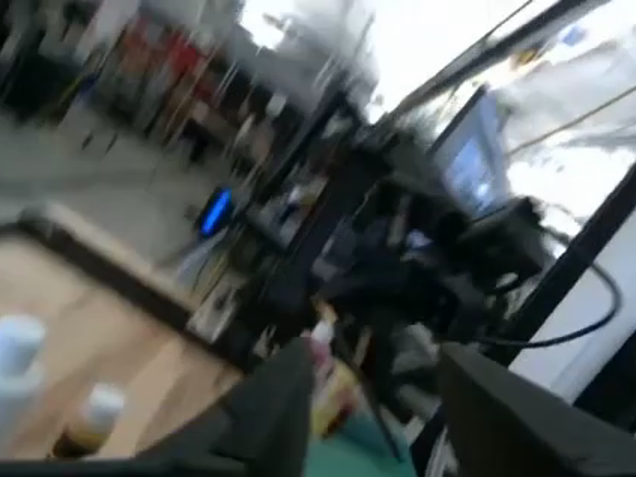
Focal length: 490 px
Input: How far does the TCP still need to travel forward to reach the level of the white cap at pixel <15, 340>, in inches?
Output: ~5.5 in.
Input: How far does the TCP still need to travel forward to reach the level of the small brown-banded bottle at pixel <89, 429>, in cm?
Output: ~21.1 cm.
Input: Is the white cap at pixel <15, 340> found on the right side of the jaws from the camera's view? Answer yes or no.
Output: No.
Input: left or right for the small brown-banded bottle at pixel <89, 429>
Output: Left.
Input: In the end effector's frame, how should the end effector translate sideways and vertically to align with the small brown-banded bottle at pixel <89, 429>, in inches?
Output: Left 7.7 in, down 7.2 in.
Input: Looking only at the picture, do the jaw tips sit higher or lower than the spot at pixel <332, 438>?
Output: Higher.
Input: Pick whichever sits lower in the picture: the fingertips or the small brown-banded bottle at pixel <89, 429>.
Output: The small brown-banded bottle at pixel <89, 429>.
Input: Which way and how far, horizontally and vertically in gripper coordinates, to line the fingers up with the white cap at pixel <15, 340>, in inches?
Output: Left 7.2 in, down 2.7 in.
